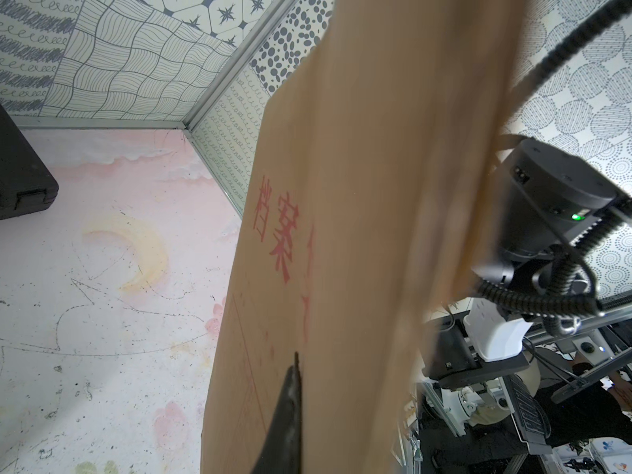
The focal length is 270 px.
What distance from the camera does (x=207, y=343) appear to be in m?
0.53

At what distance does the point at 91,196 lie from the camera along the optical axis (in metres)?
0.48

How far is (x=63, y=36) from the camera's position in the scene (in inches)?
15.62

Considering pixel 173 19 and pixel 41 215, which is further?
pixel 173 19

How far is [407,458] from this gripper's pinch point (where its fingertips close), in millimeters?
1038

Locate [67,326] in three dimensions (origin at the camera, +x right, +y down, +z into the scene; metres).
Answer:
(-0.364, 0.122, 0.373)

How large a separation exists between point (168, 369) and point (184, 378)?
0.109 feet

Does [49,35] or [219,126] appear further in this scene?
[219,126]

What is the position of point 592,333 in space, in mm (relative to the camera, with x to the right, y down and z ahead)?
(649, 212, 667)

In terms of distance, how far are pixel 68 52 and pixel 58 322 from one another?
0.41 metres

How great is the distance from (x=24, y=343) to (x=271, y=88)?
71.2 centimetres

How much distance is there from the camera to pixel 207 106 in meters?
0.80

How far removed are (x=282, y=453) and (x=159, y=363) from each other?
49.3 cm

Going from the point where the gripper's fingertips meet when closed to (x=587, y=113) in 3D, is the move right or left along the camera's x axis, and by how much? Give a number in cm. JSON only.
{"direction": "right", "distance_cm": 55.1}

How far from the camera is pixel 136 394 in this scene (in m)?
0.40

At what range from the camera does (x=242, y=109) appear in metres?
0.79

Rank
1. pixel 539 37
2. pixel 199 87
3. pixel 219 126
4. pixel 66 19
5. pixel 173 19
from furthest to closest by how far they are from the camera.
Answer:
1. pixel 219 126
2. pixel 199 87
3. pixel 539 37
4. pixel 173 19
5. pixel 66 19

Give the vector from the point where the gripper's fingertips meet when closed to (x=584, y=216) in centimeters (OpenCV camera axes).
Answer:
(16.4, -6.0, 7.0)

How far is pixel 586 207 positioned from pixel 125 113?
0.82 meters

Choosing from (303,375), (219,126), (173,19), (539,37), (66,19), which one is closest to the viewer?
(303,375)

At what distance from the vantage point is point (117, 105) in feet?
1.93

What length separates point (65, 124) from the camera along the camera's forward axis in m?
0.51

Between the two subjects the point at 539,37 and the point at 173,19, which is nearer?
the point at 173,19

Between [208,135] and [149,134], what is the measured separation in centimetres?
21.0

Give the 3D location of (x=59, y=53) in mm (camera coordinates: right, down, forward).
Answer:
(-427, -285, 413)

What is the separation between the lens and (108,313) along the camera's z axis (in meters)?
0.42

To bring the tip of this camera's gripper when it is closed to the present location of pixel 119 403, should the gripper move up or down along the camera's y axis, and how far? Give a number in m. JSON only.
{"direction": "down", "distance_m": 0.181}
